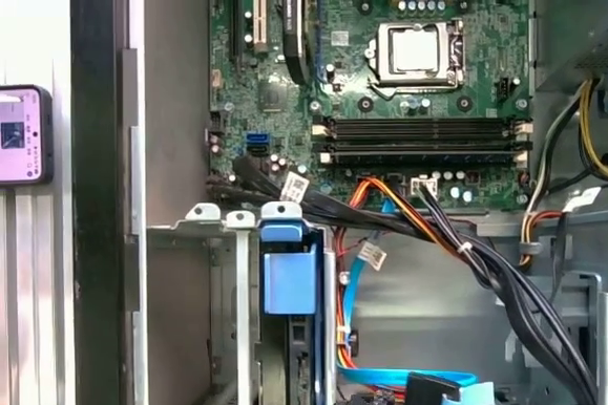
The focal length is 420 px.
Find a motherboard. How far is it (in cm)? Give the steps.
Pixel: (339, 91)
Edge pixels: (211, 104), (530, 104)
Apparent span = 530 - 211 = 319 px
Real span: about 24.4 cm
Depth = focal length * real span / apparent span = 420 * 24.4 / 319 = 32.1 cm
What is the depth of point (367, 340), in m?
0.338
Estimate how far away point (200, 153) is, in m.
0.300
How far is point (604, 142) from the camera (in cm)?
32.3
